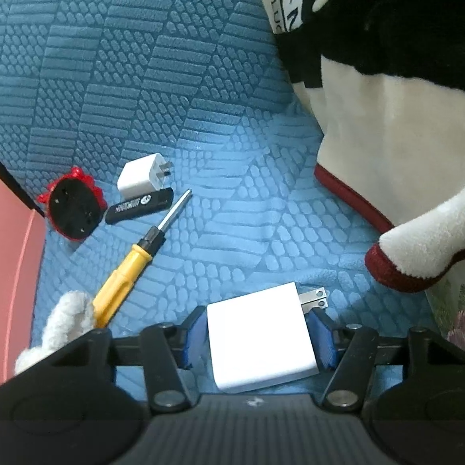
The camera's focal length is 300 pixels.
The camera is separated from the large white wall charger @ [260, 338] by 12.9 cm.
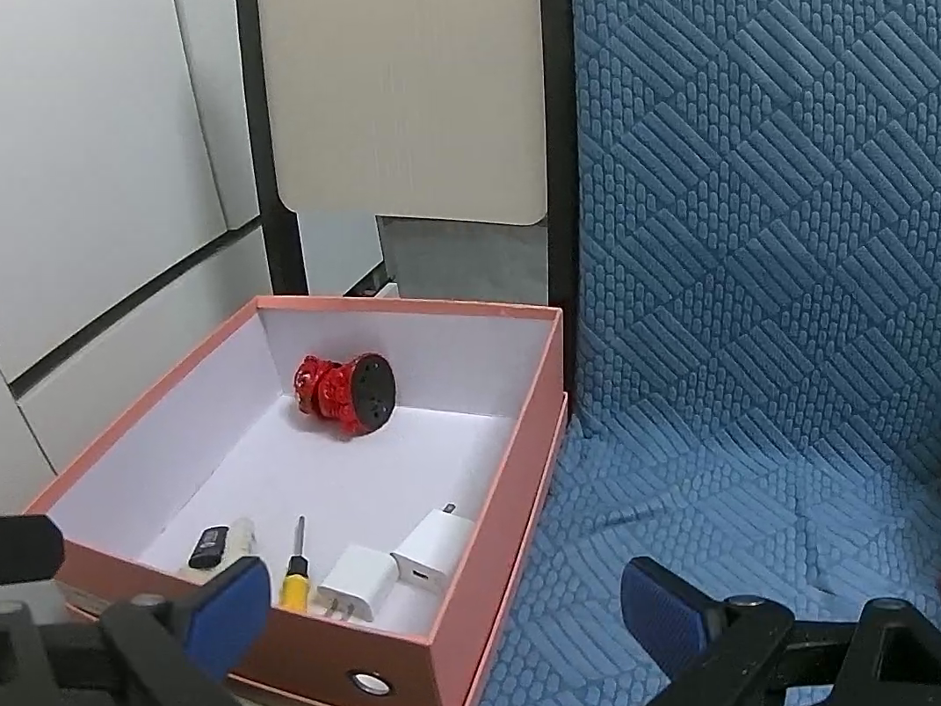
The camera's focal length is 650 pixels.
The camera is separated from the salmon-pink box @ [340, 664] by 31.1 cm.
